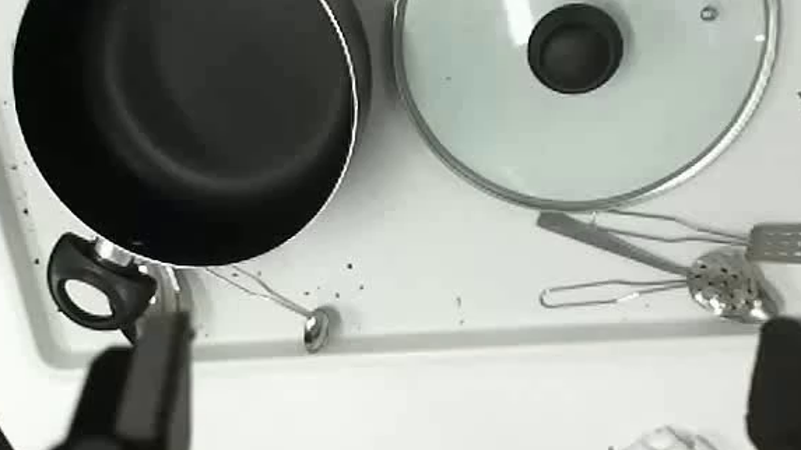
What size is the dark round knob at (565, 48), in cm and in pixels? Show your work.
Physical size ≈ 5.8 cm
Edge pixels: (527, 48), (622, 48)
Size in the image = 622 − 527 = 95 px
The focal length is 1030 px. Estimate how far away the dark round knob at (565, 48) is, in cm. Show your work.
Depth = focal length × physical size / size in the image = 1030 × 5.8 / 95 = 62.9 cm
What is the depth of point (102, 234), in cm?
74.8
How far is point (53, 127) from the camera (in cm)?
76.1
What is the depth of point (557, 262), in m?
0.775
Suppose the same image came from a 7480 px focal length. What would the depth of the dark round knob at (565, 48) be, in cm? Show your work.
Depth = focal length × physical size / size in the image = 7480 × 5.8 / 95 = 456.7 cm
